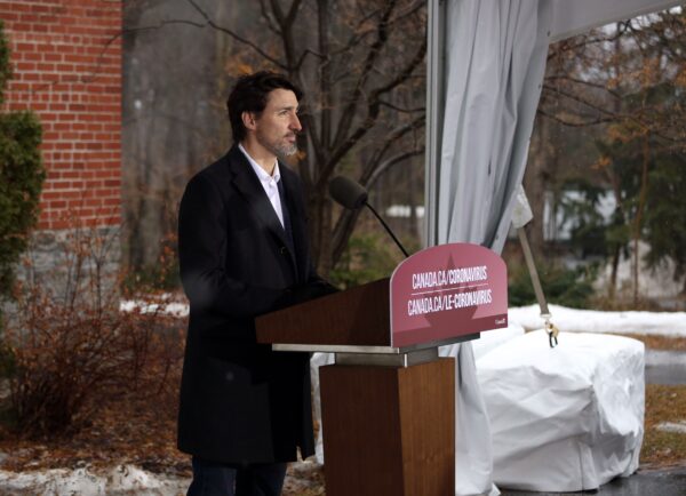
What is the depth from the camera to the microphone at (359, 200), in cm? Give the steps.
Edges: (328, 189), (409, 254)
Physical span parallel to the image plane ≈ 32.7 cm
Span in pixels = √((409 − 328)² + (254 − 189)²) = 104 px
Focal length ≈ 2220 px
Distance from the camera = focal length × physical span ÷ span in pixels = 2220 × 32.7 ÷ 104 = 698.0 cm
